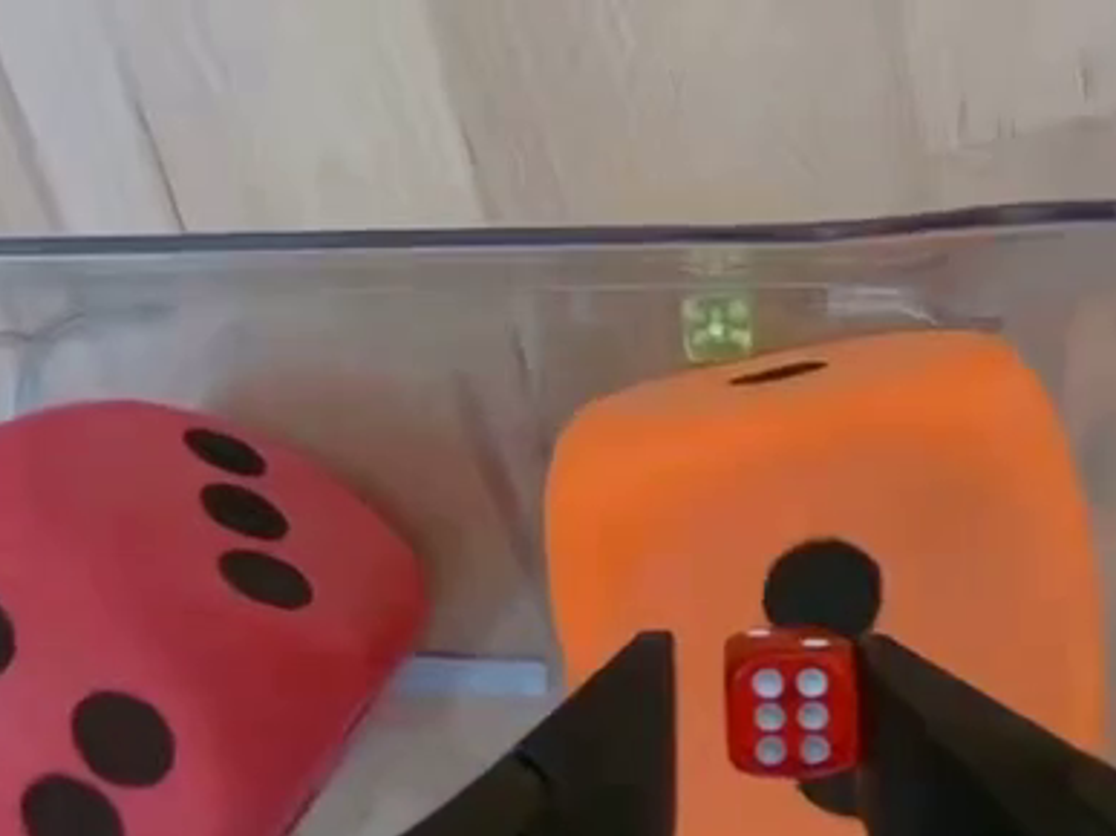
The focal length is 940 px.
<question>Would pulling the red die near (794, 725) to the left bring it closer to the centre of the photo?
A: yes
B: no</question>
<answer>A</answer>
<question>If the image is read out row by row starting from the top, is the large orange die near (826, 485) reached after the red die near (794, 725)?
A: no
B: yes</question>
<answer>A</answer>
